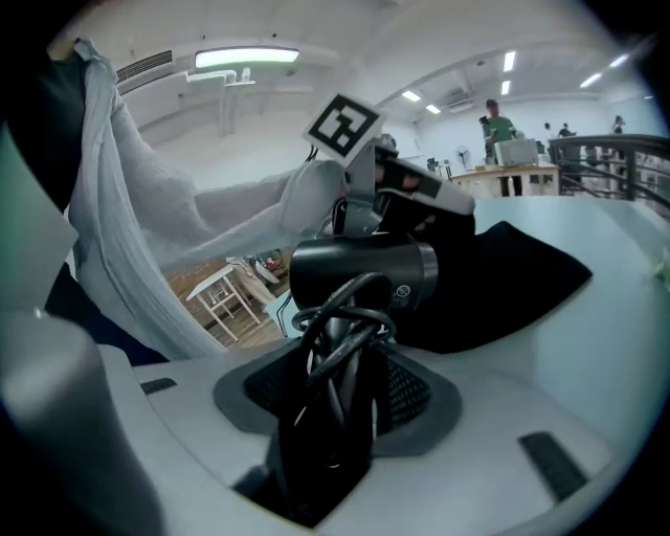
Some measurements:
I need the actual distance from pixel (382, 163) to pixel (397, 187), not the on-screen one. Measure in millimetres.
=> 29
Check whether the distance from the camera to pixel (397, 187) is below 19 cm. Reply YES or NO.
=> YES.
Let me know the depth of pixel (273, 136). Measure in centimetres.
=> 242.7
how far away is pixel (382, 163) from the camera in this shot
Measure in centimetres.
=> 14.0
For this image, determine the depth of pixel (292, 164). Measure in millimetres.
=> 2739
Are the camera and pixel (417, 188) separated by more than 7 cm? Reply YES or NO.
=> YES.
